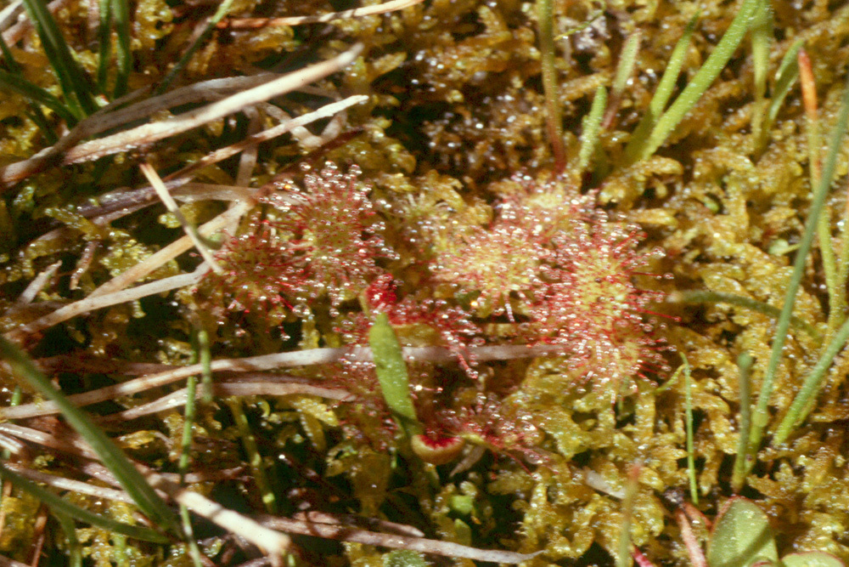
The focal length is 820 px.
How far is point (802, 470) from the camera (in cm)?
7.6
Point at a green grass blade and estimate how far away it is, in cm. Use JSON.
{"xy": [741, 303], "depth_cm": 7.1}
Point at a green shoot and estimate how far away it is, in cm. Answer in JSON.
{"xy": [814, 182], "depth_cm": 7.8}
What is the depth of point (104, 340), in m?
0.07
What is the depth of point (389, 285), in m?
0.08
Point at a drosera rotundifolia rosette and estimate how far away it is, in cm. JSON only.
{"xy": [456, 289], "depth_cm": 7.9}
